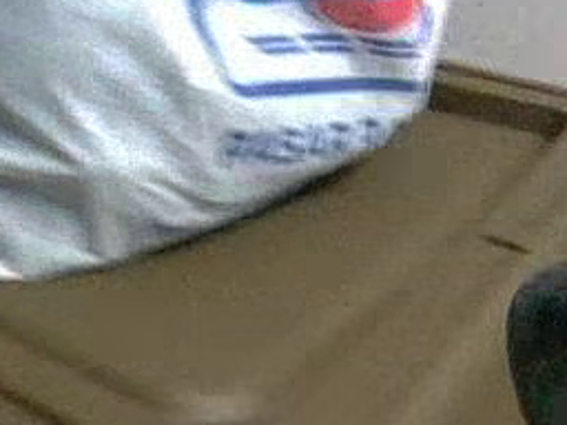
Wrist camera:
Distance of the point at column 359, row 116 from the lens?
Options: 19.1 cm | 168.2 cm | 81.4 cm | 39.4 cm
39.4 cm

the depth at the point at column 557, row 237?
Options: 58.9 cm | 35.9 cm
35.9 cm

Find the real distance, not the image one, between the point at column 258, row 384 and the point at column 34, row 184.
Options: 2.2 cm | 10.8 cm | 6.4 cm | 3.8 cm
10.8 cm

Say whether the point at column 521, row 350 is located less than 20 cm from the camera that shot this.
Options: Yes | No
Yes

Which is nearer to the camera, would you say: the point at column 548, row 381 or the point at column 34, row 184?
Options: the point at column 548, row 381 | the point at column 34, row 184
the point at column 548, row 381

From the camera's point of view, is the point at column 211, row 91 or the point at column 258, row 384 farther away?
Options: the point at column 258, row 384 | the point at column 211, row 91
the point at column 211, row 91

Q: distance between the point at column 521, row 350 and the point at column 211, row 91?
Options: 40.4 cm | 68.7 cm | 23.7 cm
23.7 cm

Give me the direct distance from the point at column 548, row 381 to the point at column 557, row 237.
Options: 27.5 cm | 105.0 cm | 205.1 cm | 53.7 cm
27.5 cm

